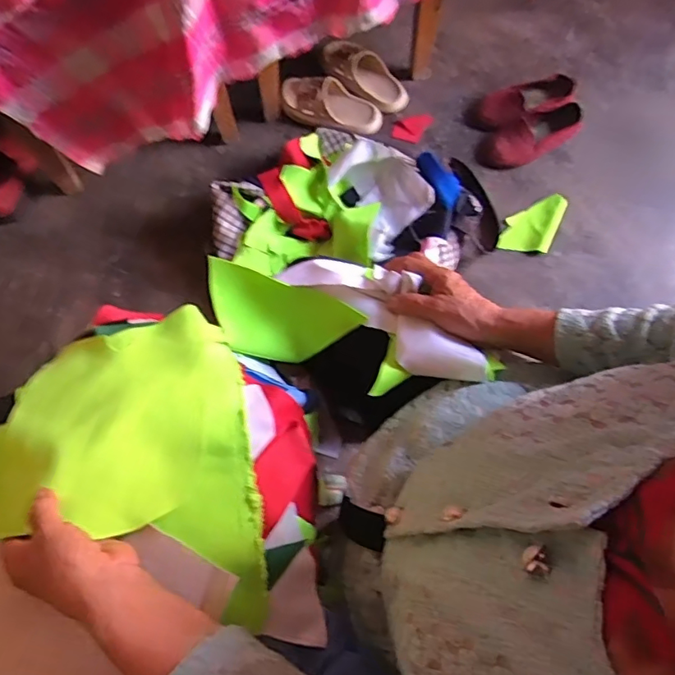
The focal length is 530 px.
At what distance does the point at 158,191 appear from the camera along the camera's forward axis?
1105 millimetres

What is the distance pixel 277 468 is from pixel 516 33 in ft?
3.882

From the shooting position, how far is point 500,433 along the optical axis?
1.151ft

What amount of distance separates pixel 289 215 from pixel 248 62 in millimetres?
262

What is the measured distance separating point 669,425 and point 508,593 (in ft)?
0.367

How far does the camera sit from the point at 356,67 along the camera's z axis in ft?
3.715

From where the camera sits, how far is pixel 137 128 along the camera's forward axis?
97.2 centimetres

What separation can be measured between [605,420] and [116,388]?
1.293 feet

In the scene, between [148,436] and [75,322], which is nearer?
[148,436]

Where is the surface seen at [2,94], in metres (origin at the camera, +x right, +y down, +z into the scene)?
(-0.534, -0.387, 0.850)

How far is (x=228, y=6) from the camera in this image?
76.6cm

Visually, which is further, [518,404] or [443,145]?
[443,145]

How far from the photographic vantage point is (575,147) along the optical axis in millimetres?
1113

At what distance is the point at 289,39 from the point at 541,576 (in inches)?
33.20

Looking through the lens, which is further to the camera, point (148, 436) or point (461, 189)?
point (461, 189)

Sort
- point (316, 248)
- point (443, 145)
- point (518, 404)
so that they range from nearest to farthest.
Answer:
point (518, 404), point (316, 248), point (443, 145)

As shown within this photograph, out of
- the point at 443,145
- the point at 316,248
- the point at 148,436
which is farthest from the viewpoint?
the point at 443,145

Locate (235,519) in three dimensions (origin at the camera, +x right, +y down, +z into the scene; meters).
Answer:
(-0.087, 0.155, 0.455)

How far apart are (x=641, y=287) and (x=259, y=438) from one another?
88.6 centimetres

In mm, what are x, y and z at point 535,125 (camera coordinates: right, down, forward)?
(418, -447, 1122)

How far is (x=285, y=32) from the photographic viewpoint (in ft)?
2.716

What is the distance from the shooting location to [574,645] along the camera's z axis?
0.717 feet

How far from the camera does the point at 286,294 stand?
22.17 inches
